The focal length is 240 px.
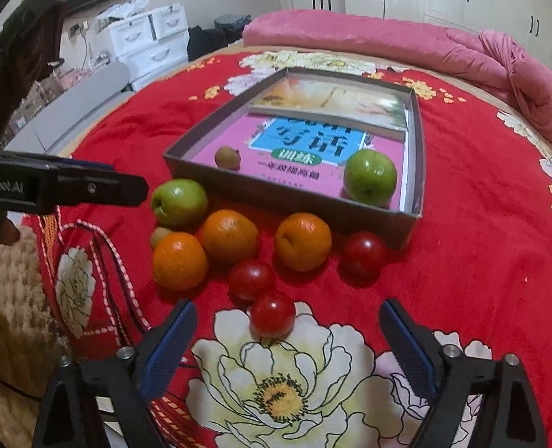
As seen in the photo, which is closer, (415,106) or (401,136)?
(401,136)

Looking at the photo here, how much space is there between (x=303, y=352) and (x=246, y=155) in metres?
0.192

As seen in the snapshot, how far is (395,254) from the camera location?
157 mm

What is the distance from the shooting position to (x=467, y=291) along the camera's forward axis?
0.413 feet

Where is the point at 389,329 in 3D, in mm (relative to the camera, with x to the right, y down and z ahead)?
(51, 47, 94)

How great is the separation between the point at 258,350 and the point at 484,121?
0.451 m

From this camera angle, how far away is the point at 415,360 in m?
0.067

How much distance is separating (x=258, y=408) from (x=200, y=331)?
0.063 m

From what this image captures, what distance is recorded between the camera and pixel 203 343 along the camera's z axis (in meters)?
0.137

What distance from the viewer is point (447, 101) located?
0.304 m

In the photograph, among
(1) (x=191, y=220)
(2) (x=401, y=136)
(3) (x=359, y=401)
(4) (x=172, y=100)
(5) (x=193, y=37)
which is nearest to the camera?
(3) (x=359, y=401)

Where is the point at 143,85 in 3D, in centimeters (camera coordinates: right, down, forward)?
(-78.0, -81.0, 109.5)

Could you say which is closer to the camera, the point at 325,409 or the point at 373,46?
the point at 325,409

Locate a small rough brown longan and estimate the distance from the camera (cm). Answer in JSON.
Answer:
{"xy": [227, 157], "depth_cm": 21.3}

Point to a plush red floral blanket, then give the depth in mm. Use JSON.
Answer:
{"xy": [470, 241], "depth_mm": 150}

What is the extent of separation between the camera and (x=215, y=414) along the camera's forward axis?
4.41 inches

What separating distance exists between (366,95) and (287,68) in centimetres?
15.4

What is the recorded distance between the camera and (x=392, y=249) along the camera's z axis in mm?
160

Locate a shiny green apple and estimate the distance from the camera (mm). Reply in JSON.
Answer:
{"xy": [369, 177], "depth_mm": 161}

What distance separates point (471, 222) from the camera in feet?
0.537

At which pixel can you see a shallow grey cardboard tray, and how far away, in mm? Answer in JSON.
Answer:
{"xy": [292, 200], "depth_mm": 171}
